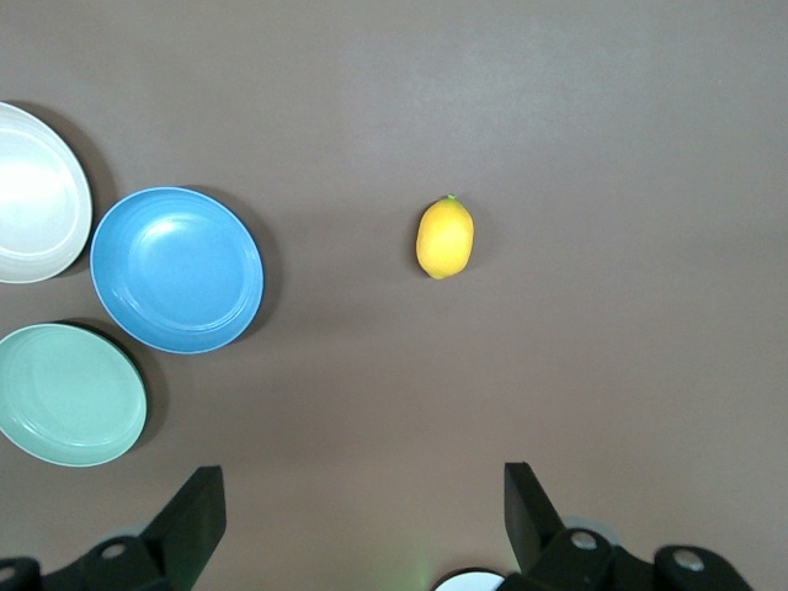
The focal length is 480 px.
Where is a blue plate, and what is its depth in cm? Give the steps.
Pixel: (176, 265)
Edge pixels: (91, 270), (262, 270)
Size in pixels = 262 − 91 = 171 px
Actual size ≈ 20.0 cm
Distance from the camera = focal length × actual size / size in pixels = 480 × 20.0 / 171 = 56.1 cm
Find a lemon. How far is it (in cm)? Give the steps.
Pixel: (445, 240)
Edge pixels: (437, 279), (453, 196)
Size in pixels = √((453 − 437)² + (279 − 196)²) = 85 px
Actual size ≈ 9.0 cm
Distance from the camera = focal length × actual size / size in pixels = 480 × 9.0 / 85 = 50.8 cm
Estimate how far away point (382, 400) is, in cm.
61.8
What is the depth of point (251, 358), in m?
0.603
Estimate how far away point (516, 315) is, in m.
0.586
